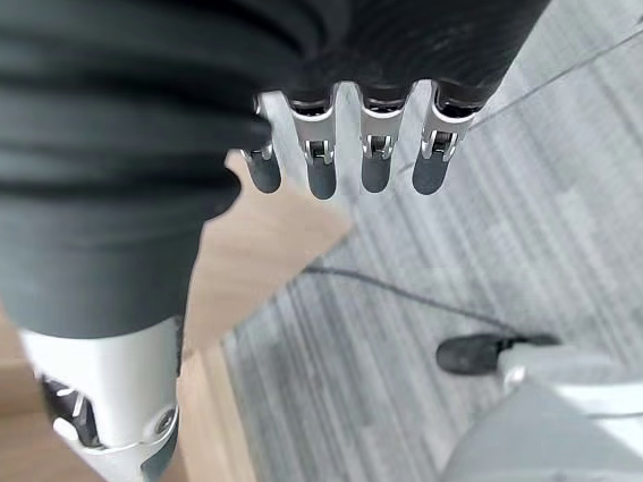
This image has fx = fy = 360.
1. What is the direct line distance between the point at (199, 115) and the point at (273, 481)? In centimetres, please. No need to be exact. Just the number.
83
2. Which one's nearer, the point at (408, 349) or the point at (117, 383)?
point at (117, 383)
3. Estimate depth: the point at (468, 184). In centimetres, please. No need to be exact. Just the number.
64
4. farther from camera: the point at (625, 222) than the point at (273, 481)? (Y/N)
N
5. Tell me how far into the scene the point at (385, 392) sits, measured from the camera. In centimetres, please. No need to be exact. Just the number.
64
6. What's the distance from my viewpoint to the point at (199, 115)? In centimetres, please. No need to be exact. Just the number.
5
